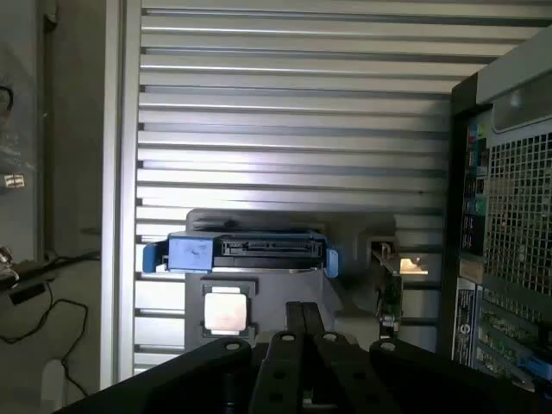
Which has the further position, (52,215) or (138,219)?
(52,215)

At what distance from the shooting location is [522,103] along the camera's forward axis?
0.259 meters

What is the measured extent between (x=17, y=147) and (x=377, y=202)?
1.189 meters

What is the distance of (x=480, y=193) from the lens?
0.306 metres

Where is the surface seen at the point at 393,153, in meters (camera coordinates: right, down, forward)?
(0.124, -0.060, 0.355)

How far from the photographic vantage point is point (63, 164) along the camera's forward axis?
1206 millimetres

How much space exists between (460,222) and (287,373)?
309mm

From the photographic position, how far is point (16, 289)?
102.8 cm

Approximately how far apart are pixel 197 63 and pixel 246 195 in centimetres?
14.9

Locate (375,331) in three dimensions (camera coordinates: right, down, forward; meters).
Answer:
(0.063, 0.076, 0.213)

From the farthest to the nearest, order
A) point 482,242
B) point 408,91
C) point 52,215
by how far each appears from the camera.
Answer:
point 52,215, point 408,91, point 482,242

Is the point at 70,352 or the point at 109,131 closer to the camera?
the point at 109,131

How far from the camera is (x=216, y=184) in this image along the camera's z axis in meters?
0.361

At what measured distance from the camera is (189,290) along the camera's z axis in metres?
0.356

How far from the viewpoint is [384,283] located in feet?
0.966

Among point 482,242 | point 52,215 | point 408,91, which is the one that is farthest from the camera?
point 52,215

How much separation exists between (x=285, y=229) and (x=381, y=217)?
10.1 centimetres

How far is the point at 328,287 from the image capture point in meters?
0.315

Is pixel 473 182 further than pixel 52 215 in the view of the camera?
No

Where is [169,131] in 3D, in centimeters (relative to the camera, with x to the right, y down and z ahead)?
(-11.3, -8.5, 36.2)

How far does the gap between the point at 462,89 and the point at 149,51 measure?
321 mm

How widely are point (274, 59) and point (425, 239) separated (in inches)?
9.72

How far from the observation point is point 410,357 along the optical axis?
0.313 feet
